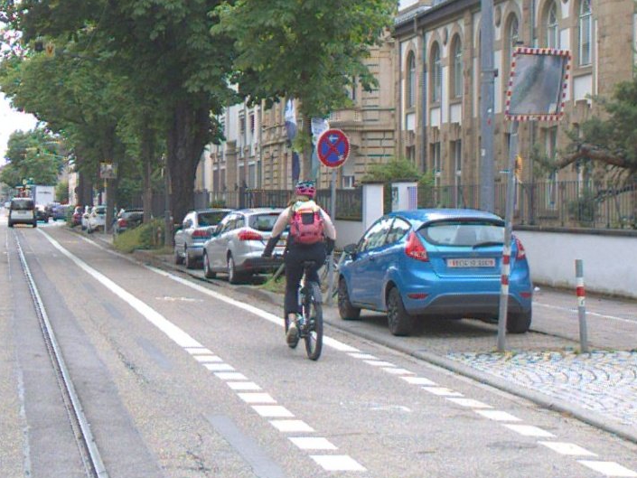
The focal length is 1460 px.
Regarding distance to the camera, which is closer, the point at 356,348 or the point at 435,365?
the point at 435,365

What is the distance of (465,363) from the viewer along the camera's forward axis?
49.0 feet

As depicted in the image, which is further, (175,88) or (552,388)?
(175,88)

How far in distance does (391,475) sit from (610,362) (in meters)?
6.73

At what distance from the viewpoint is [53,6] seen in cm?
4749

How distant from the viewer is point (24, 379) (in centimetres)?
1228

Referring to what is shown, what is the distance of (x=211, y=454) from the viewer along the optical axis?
899cm

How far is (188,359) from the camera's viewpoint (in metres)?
14.4

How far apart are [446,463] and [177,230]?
35.6m

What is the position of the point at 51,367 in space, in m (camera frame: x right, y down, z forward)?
(-2.48, 1.15, 13.48)

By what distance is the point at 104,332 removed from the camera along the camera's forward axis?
17162 millimetres

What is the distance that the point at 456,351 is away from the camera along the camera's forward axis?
52.9 feet

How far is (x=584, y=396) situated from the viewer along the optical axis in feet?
41.5

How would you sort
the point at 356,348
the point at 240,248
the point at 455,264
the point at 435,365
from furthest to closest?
the point at 240,248, the point at 455,264, the point at 356,348, the point at 435,365

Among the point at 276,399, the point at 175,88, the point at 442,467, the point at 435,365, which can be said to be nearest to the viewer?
the point at 442,467

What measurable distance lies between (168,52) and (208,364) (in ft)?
94.9

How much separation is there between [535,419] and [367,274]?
7.96m

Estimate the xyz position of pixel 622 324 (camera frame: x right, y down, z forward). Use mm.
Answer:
(3654, 985, 18477)

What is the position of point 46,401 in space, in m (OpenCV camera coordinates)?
(-2.07, 1.19, 11.05)

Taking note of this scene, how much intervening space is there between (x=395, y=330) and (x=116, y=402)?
727 cm

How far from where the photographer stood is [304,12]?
84.3ft

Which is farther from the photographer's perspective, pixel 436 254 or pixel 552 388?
pixel 436 254

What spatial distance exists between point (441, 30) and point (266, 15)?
28.6m
